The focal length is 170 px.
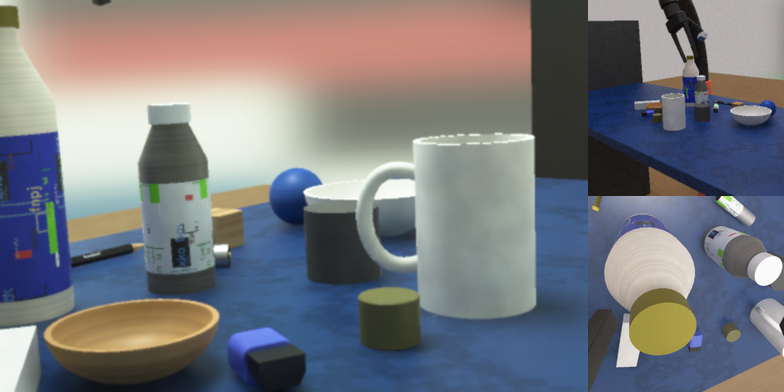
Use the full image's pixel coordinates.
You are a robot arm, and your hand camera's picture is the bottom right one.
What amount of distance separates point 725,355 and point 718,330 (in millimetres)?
88

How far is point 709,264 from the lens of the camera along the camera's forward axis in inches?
11.35

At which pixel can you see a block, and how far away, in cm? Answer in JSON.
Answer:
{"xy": [626, 346], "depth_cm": 29.7}

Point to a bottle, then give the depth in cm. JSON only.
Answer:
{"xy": [740, 254], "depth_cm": 17.6}

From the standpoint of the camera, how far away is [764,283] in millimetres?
167

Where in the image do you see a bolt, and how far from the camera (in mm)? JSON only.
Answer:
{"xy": [597, 203], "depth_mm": 208}

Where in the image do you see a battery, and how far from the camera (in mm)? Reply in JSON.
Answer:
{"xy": [736, 209], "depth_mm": 237}

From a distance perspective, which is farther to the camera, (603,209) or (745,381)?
(745,381)

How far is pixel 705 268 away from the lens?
0.954 ft

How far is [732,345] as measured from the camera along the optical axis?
1.336ft

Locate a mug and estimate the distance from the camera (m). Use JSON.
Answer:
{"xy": [767, 328], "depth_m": 0.323}

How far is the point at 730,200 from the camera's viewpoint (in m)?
0.229

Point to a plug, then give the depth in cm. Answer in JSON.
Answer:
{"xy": [695, 342], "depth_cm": 34.2}

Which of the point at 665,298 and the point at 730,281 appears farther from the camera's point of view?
the point at 730,281

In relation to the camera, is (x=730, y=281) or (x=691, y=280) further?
(x=730, y=281)

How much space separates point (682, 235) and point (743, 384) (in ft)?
7.080

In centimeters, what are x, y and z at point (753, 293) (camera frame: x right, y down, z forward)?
(13.7, -0.2, 34.4)

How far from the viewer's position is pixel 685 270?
0.363 ft

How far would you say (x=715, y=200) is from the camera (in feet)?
0.772

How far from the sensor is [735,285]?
0.324 m

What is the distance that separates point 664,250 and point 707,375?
417mm

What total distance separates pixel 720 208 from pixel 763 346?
1.186ft

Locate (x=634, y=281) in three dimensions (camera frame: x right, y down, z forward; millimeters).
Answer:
(-28, -6, 93)
